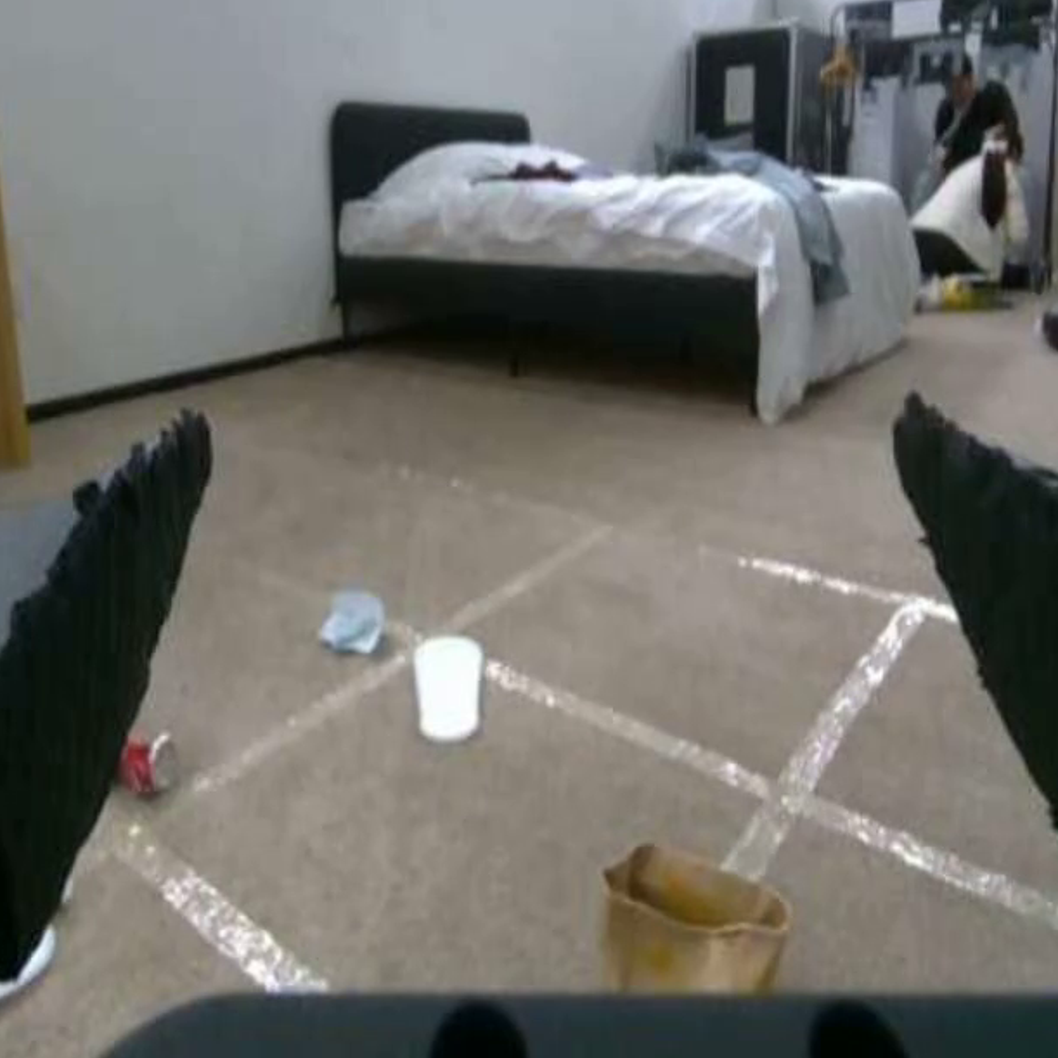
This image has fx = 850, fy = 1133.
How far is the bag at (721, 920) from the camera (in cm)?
78.6
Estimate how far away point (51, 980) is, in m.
0.837
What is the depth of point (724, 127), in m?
6.188
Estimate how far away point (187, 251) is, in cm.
324.5
